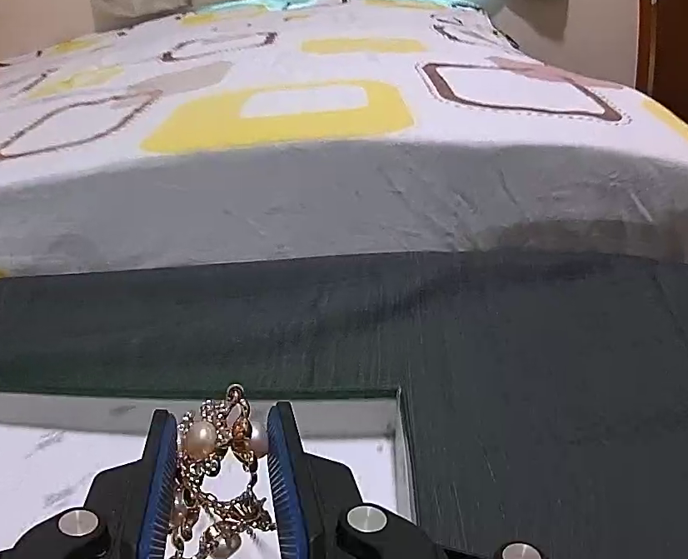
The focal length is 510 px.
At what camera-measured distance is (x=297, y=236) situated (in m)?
0.424

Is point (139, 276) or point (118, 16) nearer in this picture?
point (139, 276)

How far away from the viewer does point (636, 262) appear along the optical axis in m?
0.411

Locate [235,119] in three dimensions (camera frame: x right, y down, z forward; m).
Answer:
(-0.102, -0.159, 0.480)

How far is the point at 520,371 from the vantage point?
1.014 ft

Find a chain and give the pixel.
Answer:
(221, 473)

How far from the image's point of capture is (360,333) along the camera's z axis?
347mm

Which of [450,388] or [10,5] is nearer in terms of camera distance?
[450,388]

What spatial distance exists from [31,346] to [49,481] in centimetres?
15.3

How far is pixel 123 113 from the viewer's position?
0.579 meters

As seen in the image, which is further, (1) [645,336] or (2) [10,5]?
(2) [10,5]

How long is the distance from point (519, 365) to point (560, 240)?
15.7 cm

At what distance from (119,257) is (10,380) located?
16.2cm

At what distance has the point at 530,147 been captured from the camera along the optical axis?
0.394 metres

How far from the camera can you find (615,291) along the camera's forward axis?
1.231 ft

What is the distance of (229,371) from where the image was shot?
1.050 ft

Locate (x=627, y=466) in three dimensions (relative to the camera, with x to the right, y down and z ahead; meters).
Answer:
(0.165, 0.098, 0.240)

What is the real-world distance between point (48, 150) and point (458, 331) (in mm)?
479
